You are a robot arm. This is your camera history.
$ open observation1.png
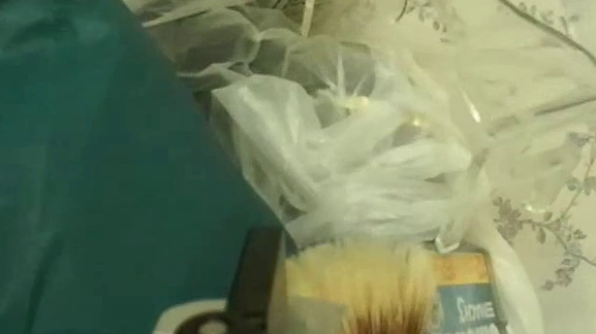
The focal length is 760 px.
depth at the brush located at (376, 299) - 19.4 cm
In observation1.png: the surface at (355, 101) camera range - 27.3 cm
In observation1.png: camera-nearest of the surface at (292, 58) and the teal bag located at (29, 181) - The teal bag located at (29, 181)
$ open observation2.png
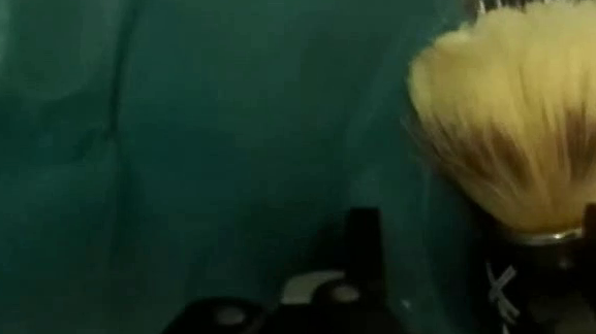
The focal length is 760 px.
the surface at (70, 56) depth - 11.4 cm
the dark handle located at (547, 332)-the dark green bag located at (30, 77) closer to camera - The dark green bag
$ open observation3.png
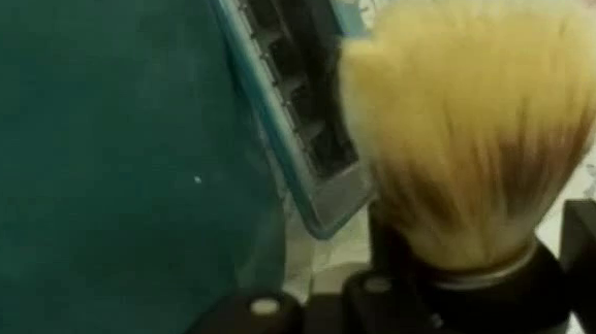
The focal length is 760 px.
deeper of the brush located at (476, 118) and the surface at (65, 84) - The surface at (65, 84)
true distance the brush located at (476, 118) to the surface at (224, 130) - 9.3 cm
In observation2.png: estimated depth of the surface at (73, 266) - 11.8 cm
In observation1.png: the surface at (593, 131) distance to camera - 46.0 cm
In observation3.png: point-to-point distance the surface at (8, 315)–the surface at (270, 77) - 10.4 cm
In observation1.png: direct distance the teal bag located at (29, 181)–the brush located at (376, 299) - 8.7 cm
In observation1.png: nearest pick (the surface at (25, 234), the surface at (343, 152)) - The surface at (25, 234)
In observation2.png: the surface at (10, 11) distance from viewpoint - 10.9 cm
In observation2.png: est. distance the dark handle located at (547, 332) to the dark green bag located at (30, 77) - 10.0 cm
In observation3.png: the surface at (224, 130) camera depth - 21.2 cm
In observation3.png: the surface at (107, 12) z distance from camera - 18.1 cm
